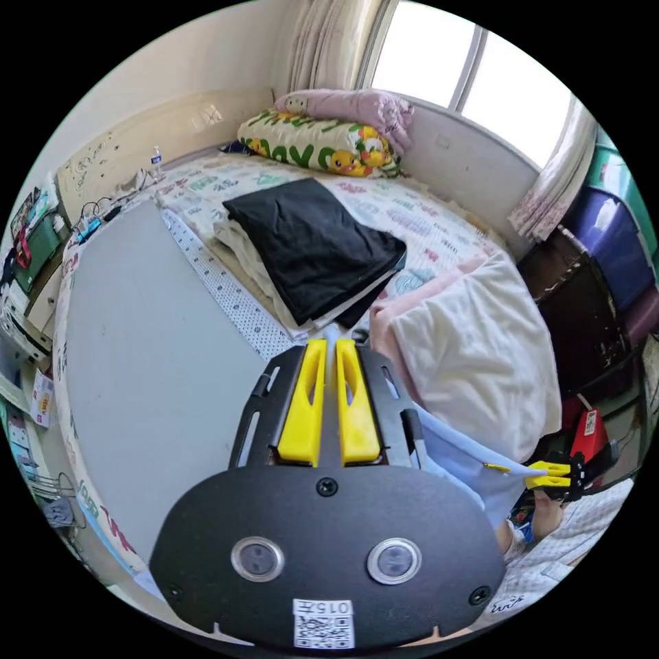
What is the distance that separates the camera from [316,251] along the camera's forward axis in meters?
0.347

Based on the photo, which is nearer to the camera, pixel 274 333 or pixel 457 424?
pixel 457 424

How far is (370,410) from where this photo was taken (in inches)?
2.99

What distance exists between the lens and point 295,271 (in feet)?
1.110

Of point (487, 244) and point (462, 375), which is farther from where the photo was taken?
point (487, 244)

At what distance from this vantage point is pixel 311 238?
1.155 ft

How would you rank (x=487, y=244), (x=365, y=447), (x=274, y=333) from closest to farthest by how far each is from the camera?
(x=365, y=447), (x=274, y=333), (x=487, y=244)

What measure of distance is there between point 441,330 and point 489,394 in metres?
0.120

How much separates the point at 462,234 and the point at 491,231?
17.58 inches

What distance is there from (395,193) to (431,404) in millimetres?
969

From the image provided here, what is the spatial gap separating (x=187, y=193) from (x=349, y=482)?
41.38 inches

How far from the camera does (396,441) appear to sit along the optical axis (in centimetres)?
6.2

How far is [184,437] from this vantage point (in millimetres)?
208

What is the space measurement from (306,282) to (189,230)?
1.452 ft

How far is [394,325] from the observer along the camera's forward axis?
0.219 m

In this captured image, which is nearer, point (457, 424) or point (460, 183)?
point (457, 424)

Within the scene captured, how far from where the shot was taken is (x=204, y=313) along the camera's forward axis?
1.028 ft

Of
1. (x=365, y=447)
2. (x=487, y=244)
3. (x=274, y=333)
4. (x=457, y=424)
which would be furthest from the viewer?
(x=487, y=244)

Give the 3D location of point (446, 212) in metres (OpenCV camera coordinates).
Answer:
(0.606, -0.644, 0.782)

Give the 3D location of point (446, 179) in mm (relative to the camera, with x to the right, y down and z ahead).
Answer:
(745, -1004, 861)

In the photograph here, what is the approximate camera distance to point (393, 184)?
84.2cm

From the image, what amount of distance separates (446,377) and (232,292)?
0.394 meters

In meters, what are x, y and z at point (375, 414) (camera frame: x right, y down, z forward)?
(0.018, 0.032, 0.073)
